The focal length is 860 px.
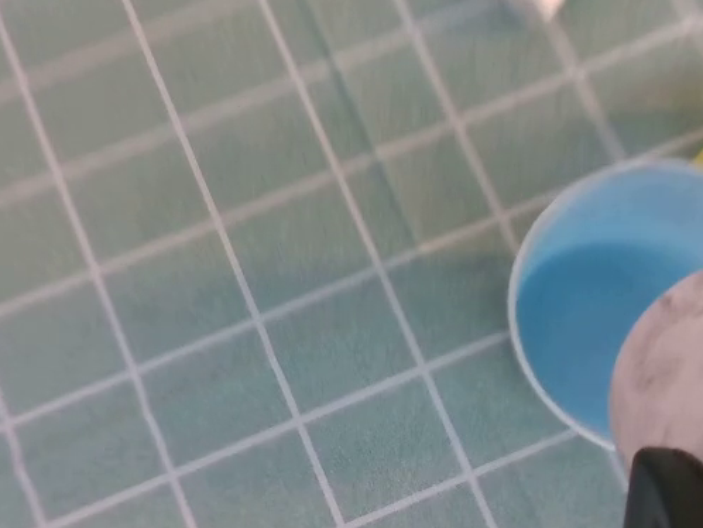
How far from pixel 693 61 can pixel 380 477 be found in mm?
192

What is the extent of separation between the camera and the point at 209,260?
0.320 m

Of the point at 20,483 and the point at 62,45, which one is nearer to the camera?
the point at 20,483

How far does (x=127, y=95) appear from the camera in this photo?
0.337m

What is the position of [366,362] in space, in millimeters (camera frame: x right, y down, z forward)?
(5, 35, 306)

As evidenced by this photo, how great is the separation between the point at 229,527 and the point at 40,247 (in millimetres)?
125

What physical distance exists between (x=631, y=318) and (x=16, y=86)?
0.813 ft

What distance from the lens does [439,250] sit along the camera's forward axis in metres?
0.313

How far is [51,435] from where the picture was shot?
31.0cm

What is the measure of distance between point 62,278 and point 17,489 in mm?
77

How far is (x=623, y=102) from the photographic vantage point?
0.320 m

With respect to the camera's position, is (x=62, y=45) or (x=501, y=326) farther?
(x=62, y=45)

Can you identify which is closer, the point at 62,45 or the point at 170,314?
the point at 170,314

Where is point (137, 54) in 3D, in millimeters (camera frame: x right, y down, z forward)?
(-83, -81, 341)

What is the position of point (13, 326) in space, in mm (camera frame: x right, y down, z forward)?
(-124, 23, 320)

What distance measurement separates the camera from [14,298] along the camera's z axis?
0.322 m

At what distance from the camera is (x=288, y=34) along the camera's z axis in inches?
13.29

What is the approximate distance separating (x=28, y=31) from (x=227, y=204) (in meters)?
0.107

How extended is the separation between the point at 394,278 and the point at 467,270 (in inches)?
1.06

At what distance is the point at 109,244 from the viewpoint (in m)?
0.324

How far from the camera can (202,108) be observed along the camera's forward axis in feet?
1.094
